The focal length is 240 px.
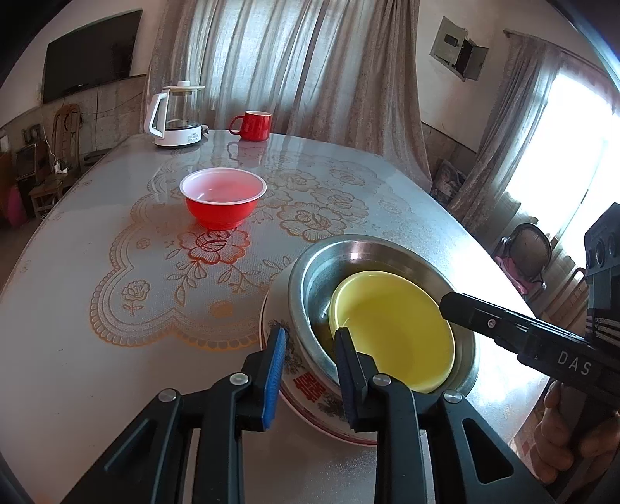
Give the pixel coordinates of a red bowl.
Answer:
(223,201)

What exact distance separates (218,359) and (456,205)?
2640 millimetres

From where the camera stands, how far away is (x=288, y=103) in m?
1.477

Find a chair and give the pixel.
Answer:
(527,252)

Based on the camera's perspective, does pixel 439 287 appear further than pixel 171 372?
Yes

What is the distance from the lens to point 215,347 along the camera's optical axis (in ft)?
0.615

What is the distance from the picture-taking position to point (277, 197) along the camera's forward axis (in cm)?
39.7

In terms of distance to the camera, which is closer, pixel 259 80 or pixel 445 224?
pixel 445 224

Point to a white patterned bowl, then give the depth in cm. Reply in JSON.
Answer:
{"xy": [306, 384], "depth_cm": 15.1}

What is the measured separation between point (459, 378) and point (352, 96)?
1.922 metres

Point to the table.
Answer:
[97, 368]

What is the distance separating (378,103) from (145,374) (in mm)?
1990

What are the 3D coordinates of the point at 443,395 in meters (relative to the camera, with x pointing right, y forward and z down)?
(0.047, 0.064, 0.043)

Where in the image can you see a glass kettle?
(176, 114)

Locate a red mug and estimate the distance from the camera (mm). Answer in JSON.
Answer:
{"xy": [252, 125], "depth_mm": 580}

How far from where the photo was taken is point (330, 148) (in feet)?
2.437

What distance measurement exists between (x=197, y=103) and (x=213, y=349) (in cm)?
59.6

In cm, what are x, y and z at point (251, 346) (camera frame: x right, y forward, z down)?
(-4.9, 19.8, 6.7)

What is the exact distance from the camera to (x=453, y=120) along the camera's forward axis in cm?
191.8

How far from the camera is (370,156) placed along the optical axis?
822 millimetres

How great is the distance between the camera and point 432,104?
178.5cm

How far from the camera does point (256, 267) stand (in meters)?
0.267

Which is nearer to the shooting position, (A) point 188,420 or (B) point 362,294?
(A) point 188,420
